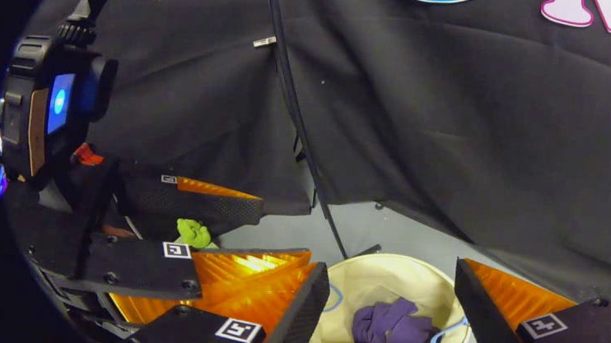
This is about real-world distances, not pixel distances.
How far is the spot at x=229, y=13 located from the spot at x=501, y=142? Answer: 0.878 m
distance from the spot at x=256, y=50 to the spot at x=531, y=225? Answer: 0.995 m
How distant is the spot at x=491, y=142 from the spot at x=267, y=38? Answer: 0.717 m
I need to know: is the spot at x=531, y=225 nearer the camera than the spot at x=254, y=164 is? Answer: Yes
